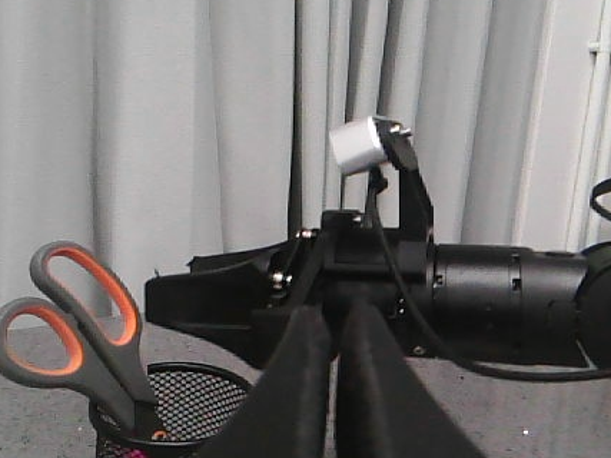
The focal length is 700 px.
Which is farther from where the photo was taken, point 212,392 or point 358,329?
point 212,392

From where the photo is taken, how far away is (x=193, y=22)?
693 millimetres

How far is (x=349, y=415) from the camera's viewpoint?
0.313ft

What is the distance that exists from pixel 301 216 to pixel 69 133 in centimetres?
30.2

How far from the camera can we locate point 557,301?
303mm

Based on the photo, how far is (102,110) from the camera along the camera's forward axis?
0.705 m

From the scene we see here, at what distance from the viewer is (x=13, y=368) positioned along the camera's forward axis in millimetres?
347

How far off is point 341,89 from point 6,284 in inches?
16.64

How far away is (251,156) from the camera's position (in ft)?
2.697

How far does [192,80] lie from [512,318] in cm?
48.8

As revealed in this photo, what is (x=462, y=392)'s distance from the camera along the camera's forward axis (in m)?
0.647

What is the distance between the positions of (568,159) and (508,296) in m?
0.867

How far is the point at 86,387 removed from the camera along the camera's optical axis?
0.370 m

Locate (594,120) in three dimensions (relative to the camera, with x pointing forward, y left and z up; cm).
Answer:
(109.2, -45.8, 17.0)

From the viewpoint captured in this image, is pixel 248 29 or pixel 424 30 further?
pixel 424 30

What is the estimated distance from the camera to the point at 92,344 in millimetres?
379

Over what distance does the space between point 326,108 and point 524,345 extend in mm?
571

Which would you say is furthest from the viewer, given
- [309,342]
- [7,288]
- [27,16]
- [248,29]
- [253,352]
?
[248,29]

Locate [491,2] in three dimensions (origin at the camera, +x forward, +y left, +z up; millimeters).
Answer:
(927, -253, 308)

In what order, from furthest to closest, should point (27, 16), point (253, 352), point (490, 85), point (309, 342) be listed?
point (490, 85)
point (27, 16)
point (253, 352)
point (309, 342)

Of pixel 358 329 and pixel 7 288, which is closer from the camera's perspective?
pixel 358 329

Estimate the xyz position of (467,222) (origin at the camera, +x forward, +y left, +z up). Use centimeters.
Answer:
(102.2, -23.6, 0.9)

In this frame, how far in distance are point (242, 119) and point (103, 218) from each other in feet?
0.622
